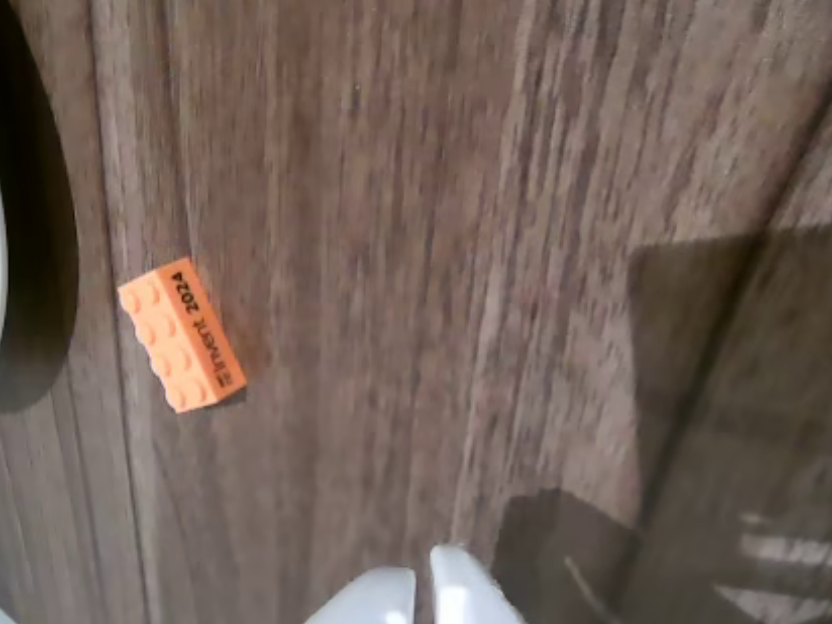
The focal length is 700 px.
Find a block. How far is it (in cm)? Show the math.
Location: (180, 332)
Opposite edges: (151, 273), (212, 403)
Size in the image = sqrt((212 - 151)^2 + (403 - 273)^2) = 144 px
Physical size ≈ 3.4 cm
Distance from the camera = focal length * physical size / size in the image = 700 * 3.4 / 144 = 16.5 cm
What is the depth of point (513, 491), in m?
0.132
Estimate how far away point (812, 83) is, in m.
0.085
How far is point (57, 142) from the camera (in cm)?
18.7
